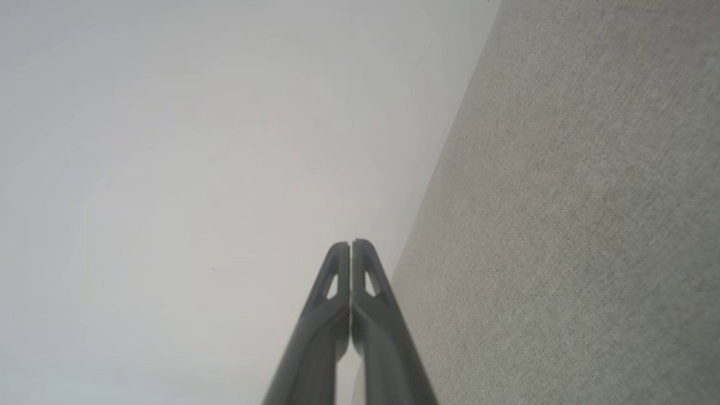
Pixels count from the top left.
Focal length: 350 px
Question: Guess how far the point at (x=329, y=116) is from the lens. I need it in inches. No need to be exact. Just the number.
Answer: 23

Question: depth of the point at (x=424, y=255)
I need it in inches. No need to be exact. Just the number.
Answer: 17

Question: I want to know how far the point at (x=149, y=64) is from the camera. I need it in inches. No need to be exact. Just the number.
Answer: 21

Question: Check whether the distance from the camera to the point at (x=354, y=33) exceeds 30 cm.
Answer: Yes.

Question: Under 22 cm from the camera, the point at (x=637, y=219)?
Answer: Yes.

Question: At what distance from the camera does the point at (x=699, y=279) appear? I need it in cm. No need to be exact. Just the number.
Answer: 13

